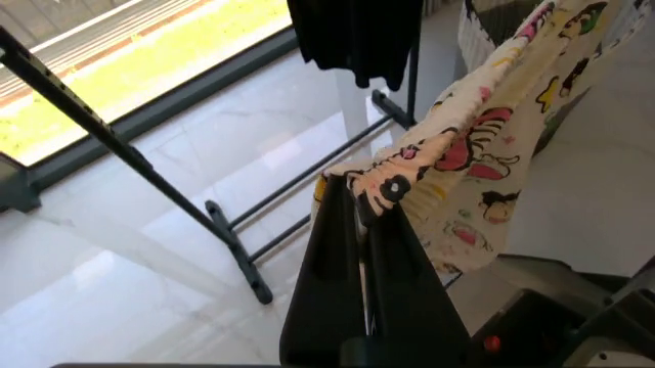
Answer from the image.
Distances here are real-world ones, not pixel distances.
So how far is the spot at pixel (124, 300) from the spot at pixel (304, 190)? 63.4 cm.
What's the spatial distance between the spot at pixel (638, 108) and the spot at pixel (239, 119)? 132.9 cm.
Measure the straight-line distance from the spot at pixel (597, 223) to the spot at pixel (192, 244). 118.0 cm.
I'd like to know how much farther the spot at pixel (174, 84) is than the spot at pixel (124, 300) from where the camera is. 30.9 cm.
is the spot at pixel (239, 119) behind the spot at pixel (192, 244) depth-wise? Yes.
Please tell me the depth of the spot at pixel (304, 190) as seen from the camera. 112.5 cm.
